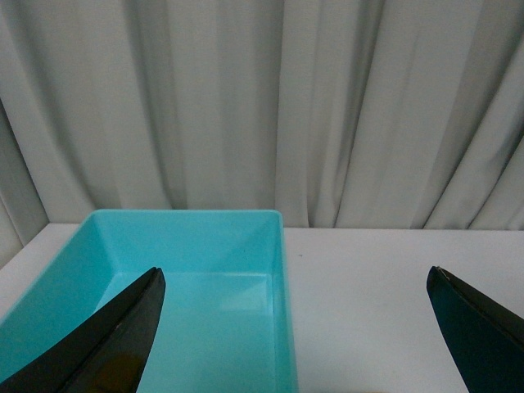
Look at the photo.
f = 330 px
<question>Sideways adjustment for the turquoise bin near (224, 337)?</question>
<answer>Left 2.0 in</answer>
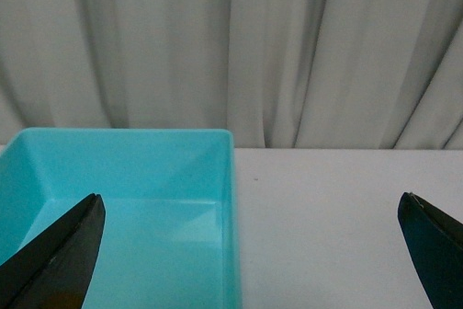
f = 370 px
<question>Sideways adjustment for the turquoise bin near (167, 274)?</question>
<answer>Left 2.1 in</answer>
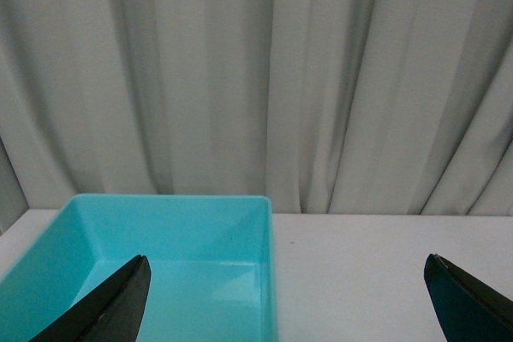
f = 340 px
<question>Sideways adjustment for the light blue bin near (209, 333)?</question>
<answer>Left 2.1 in</answer>
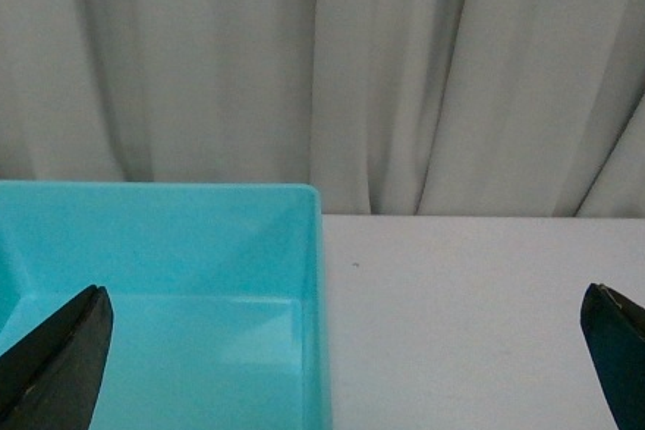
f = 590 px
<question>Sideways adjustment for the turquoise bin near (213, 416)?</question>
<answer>Left 2.1 in</answer>
